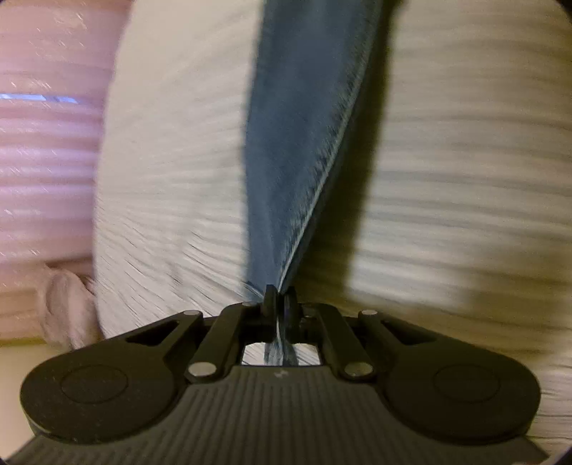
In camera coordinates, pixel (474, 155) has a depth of 11 cm.
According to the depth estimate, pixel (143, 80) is 44 cm from the camera.
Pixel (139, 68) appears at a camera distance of 46 cm.
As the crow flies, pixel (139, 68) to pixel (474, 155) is 66 cm.
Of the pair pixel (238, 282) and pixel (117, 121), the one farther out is pixel (117, 121).
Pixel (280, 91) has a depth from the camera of 19 cm.
